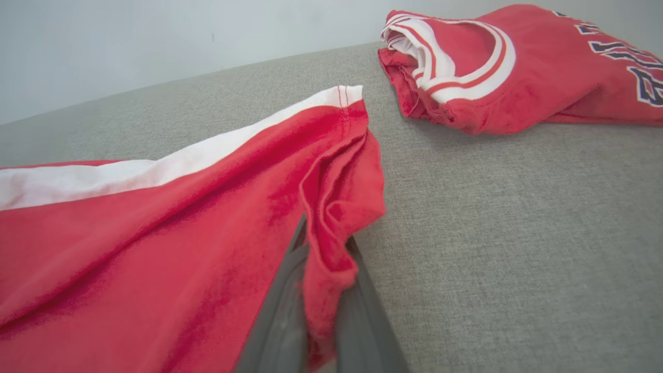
Checking the spot at x=66, y=222 against the spot at x=504, y=243, the one with less depth is the spot at x=504, y=243.
Checking the spot at x=110, y=283 against the spot at x=459, y=324, the one with less depth is the spot at x=459, y=324.
Checking the spot at x=207, y=226 against the spot at x=513, y=25, the one with less depth is the spot at x=207, y=226.
Along the camera's viewing axis, the spot at x=451, y=328 is 10.8 cm out.
Measured point to point, the spot at x=504, y=243 and the spot at x=66, y=222 are 27.0 cm apart.
As the crow flies, the spot at x=513, y=25 to the spot at x=451, y=328 is 21.7 cm.
